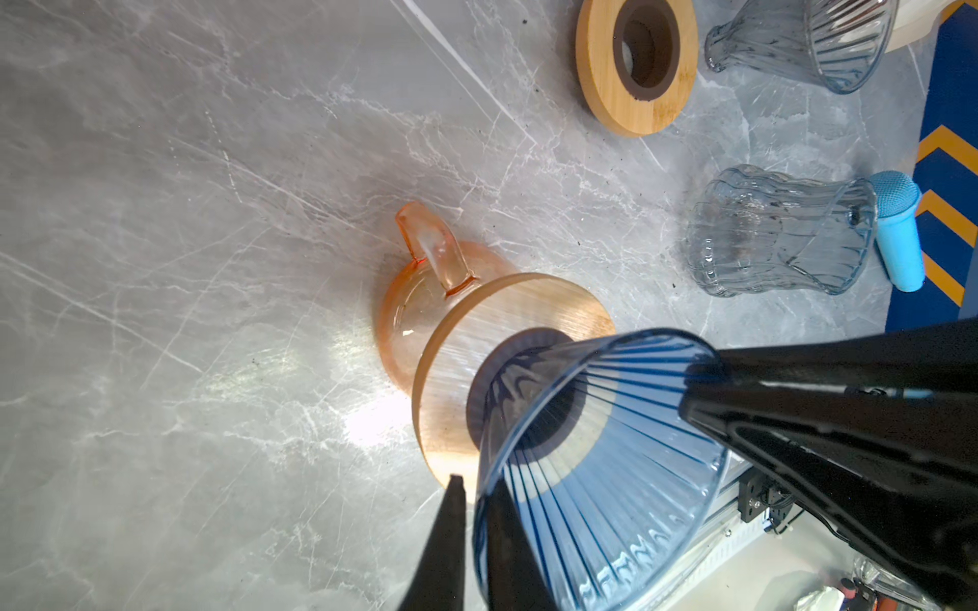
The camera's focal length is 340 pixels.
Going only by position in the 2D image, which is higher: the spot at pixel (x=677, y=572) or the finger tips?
The finger tips.

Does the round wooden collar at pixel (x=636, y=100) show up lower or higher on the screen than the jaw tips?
Higher.

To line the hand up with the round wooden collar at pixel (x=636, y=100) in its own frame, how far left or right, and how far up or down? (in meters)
Right: 0.111 m, up: 0.096 m.

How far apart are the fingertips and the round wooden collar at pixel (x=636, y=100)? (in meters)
Around 0.248 m.

